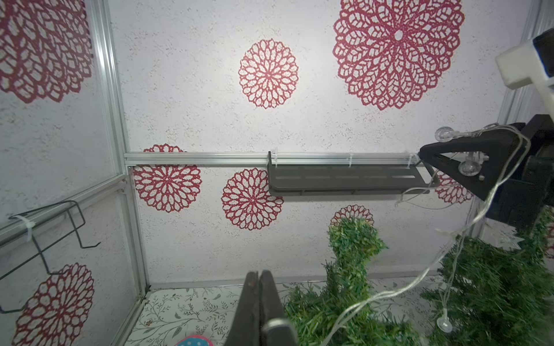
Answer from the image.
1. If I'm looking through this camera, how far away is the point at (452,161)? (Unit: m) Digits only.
0.221
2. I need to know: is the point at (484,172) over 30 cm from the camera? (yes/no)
No
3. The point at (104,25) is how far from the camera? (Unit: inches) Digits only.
18.4
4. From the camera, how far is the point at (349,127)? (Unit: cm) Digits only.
57.9
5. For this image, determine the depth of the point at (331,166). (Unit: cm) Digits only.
56.8
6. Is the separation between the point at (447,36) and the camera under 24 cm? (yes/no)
No
